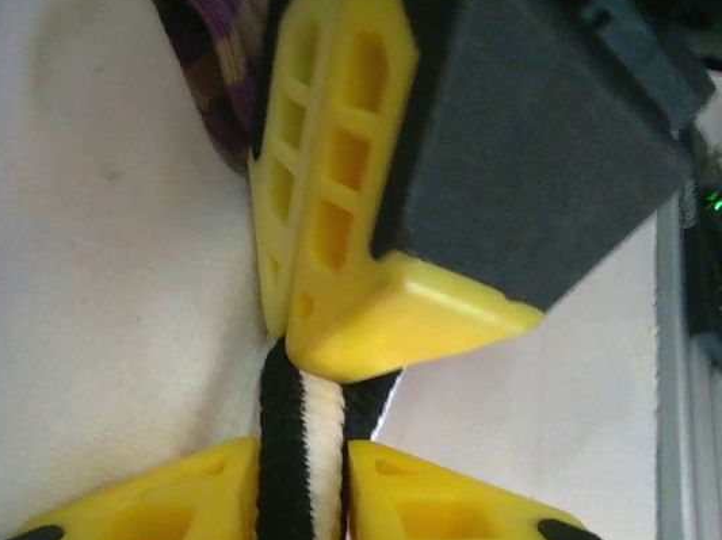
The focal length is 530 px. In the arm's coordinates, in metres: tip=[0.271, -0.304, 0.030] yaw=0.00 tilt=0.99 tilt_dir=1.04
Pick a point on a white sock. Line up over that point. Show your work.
White sock: at (324, 468)
Spot straight below the gripper: (298, 469)
Offset right in the picture ≈ -0.004 m
Offset up in the picture ≈ 0.000 m
Picture right, in the arm's axes = (cos(yaw), sin(yaw)) = (cos(0.00), sin(0.00)) = (1.000, 0.000)
Picture up, in the arm's axes = (-sin(yaw), cos(yaw)) = (0.000, 1.000)
Move = offset right * picture right + offset up * picture up = -0.004 * (1.000, 0.000) + 0.000 * (0.000, 1.000) = (-0.004, 0.000) m
Target = tip + move = (0.271, -0.304) + (-0.004, 0.000) = (0.267, -0.304) m
Length of the move = sqrt((-0.004)^2 + 0.000^2) = 0.004 m
Already lined up (within 0.02 m)? 0.004 < 0.02, so yes
